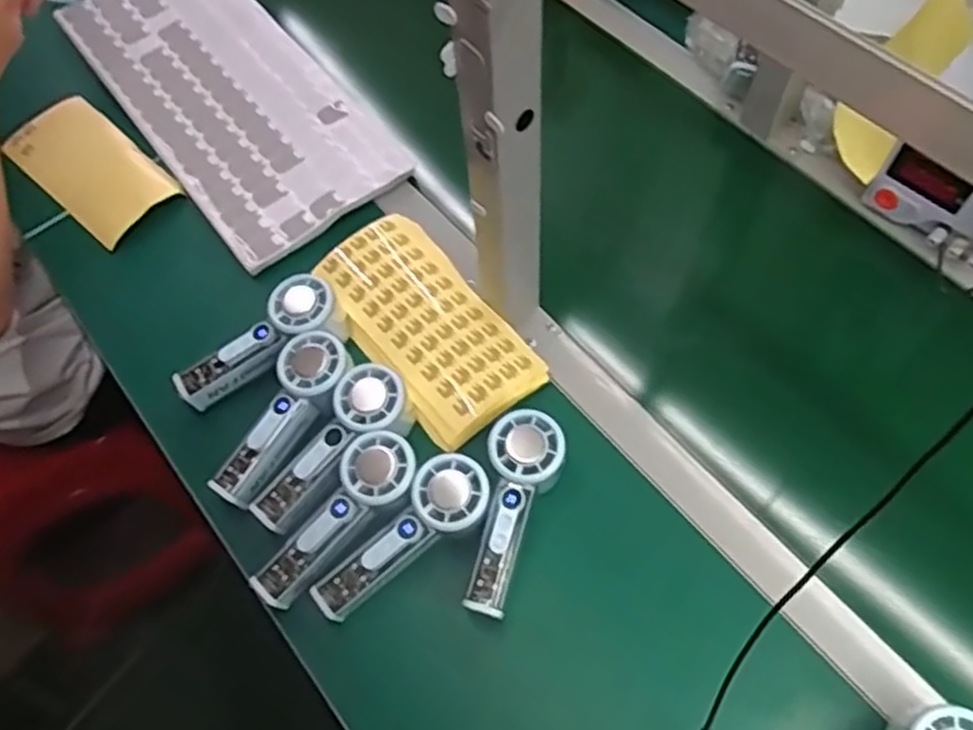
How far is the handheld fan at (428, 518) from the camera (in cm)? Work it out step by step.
Endpoints: (479, 464), (325, 618)
Actual span ≈ 16.5 cm
Apparent span = √((479 − 325)² + (618 − 464)²) = 218 px
Focal length ≈ 750 px
Distance from the camera = focal length × actual span ÷ apparent span = 750 × 16.5 ÷ 218 = 56.8 cm
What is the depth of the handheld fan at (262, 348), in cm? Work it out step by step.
Endpoints: (174, 385), (334, 294)
Actual span ≈ 16.0 cm
Apparent span = √((334 − 174)² + (385 − 294)²) = 184 px
Distance from the camera = focal length × actual span ÷ apparent span = 750 × 16.0 ÷ 184 = 65.2 cm
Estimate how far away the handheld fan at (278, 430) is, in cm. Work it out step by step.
Endpoints: (329, 333), (234, 504)
Actual span ≈ 16.2 cm
Apparent span = √((329 − 234)² + (504 − 333)²) = 196 px
Distance from the camera = focal length × actual span ÷ apparent span = 750 × 16.2 ÷ 196 = 62.0 cm
